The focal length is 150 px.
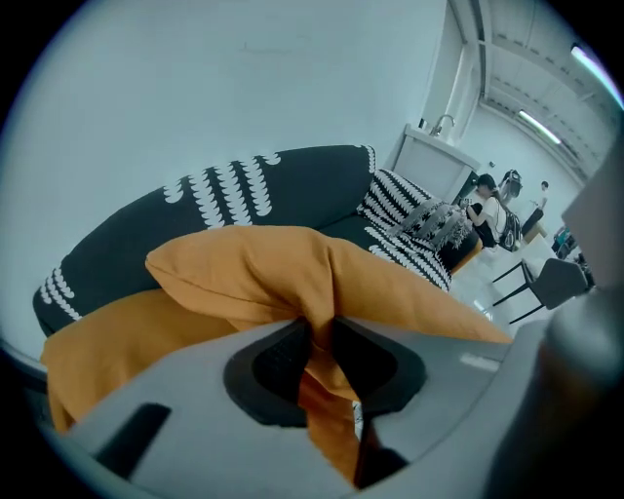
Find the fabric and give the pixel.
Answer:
[323, 322]

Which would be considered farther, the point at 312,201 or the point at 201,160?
the point at 312,201

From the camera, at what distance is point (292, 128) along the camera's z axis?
1.266 feet

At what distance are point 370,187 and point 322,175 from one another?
309mm

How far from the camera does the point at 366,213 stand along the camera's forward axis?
0.699 m

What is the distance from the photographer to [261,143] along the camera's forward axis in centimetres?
36.5

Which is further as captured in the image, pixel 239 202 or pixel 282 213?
pixel 282 213

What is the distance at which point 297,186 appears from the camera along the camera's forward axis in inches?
17.58

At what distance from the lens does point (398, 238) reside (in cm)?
59.0

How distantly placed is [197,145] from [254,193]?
0.643ft

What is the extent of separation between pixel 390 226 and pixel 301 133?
0.532 m

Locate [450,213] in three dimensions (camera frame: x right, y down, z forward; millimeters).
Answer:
(553, -138, 465)

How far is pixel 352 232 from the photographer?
60.8 cm

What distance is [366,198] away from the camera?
697 mm

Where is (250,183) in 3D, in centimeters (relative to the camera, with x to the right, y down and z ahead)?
(-16.7, -16.6, 34.6)

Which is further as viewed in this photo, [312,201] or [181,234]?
[312,201]

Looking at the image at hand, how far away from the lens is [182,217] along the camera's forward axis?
274mm

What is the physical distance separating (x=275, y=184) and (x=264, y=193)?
0.042 meters
